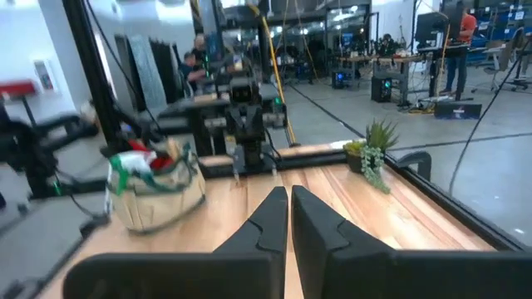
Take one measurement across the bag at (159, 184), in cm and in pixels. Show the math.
Actual size ~ 18.6 cm
Endpoints: (109, 199), (200, 173)
Apparent size = sqrt((200 - 109)**2 + (199 - 173)**2) = 95 px
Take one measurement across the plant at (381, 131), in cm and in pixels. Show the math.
Actual size ~ 7.6 cm
Endpoints: (381, 121), (381, 150)
Apparent size = 150 - 121 = 29 px
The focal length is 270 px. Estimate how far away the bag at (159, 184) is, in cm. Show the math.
Depth = focal length * actual size / apparent size = 270 * 18.6 / 95 = 52.9 cm
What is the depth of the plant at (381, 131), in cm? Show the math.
Depth = focal length * actual size / apparent size = 270 * 7.6 / 29 = 70.8 cm
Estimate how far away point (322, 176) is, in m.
0.719
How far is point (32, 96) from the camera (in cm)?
491.9
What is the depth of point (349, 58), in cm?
613.0
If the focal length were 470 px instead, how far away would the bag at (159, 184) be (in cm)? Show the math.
Depth = focal length * actual size / apparent size = 470 * 18.6 / 95 = 92.0 cm
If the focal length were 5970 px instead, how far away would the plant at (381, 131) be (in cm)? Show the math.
Depth = focal length * actual size / apparent size = 5970 * 7.6 / 29 = 1564.6 cm
